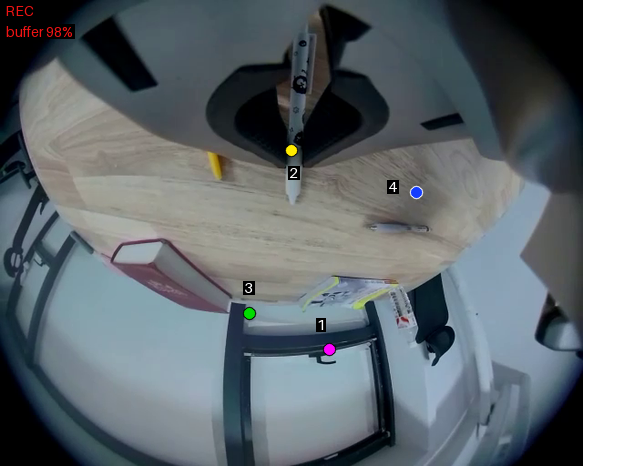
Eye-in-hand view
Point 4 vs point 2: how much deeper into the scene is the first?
Estimated 3.1 cm.
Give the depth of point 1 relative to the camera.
About 65.6 cm.
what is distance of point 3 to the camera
It's roughly 70.4 cm from the lens.
